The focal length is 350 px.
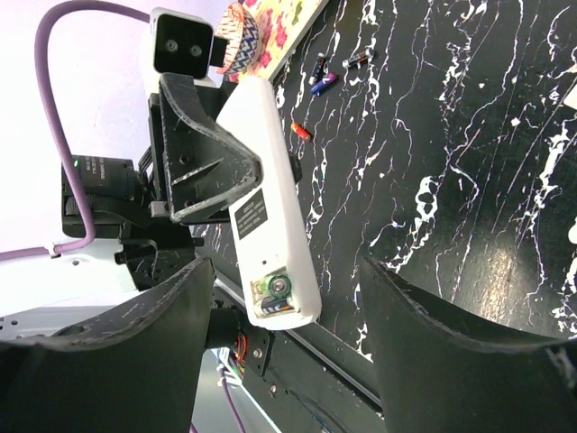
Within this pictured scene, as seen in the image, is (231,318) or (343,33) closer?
(343,33)

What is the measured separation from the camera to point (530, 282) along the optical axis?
0.879 feet

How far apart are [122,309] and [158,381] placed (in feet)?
0.067

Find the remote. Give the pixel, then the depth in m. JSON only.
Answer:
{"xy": [270, 199], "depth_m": 0.172}

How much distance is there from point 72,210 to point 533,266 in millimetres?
356

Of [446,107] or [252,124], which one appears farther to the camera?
[446,107]

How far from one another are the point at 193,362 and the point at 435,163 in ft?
0.986

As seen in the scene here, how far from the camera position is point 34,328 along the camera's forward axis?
37.9 cm

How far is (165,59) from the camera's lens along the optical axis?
0.837 ft

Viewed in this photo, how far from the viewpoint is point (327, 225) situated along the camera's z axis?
1.477 ft

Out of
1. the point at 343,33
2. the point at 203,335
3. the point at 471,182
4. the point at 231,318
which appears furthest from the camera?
the point at 231,318

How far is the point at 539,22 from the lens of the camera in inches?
11.05

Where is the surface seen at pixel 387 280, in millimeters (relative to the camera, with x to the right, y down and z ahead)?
(30, 19, 112)

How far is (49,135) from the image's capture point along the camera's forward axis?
24.78 inches

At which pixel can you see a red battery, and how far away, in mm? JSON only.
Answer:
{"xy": [302, 132], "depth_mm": 498}

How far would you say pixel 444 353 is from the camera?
0.068m

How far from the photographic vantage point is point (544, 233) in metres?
0.264

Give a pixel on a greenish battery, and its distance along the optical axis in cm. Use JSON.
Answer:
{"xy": [274, 289], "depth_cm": 17.1}

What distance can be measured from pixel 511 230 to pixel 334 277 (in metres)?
0.206

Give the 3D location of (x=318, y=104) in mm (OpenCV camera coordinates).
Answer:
(37, -160, 488)
